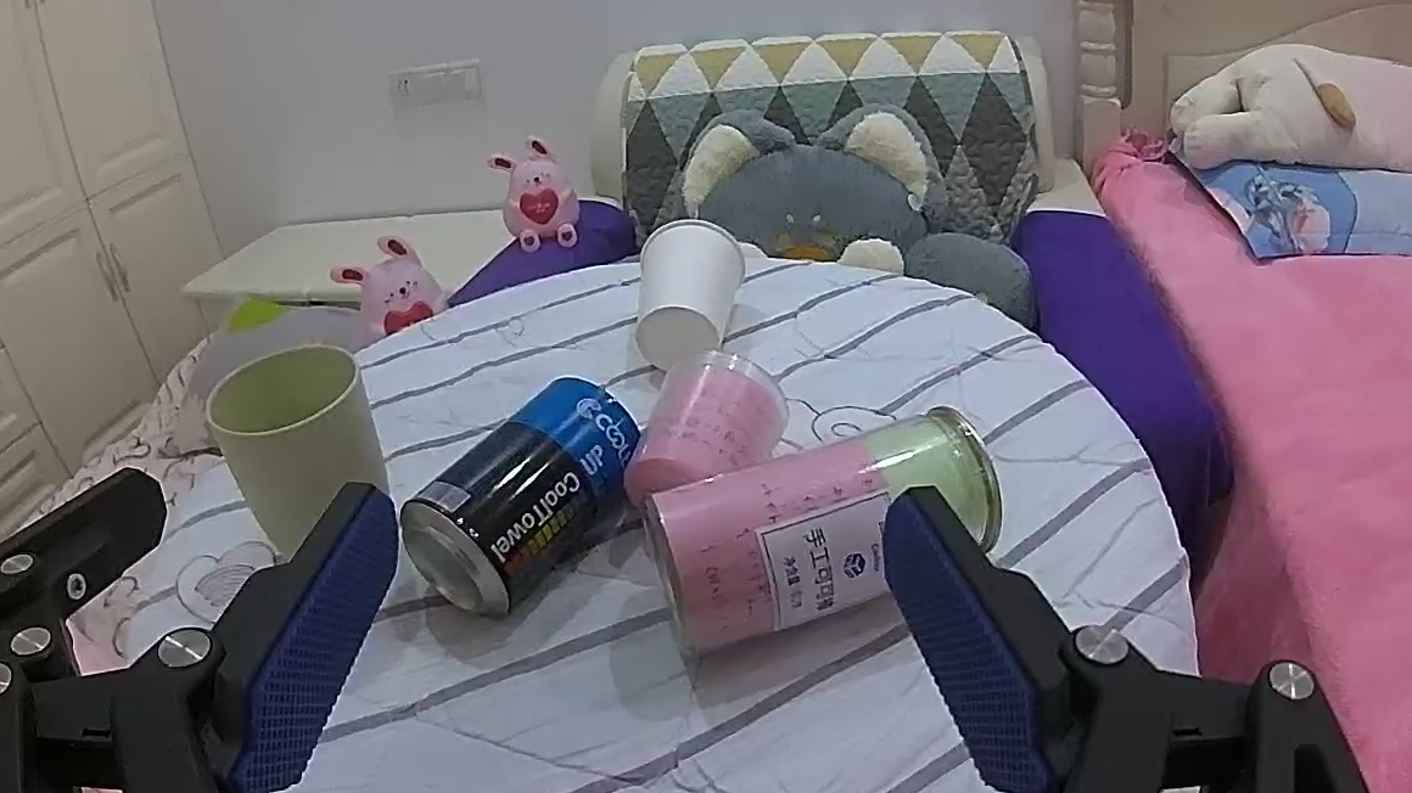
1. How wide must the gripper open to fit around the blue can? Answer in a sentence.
My estimate is 0.060m.
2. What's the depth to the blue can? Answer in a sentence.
I'd estimate 0.297m.
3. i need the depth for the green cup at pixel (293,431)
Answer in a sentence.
It's roughly 0.288m from the lens.
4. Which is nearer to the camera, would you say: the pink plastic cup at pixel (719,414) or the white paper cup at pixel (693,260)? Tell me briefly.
Going with the pink plastic cup.
